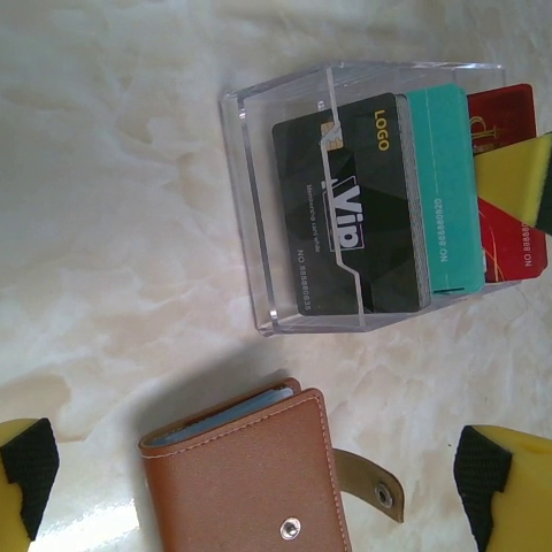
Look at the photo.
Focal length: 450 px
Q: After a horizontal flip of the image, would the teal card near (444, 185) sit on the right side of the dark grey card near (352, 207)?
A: no
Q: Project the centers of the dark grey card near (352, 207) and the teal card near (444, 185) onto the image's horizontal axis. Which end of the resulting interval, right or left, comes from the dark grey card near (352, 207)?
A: left
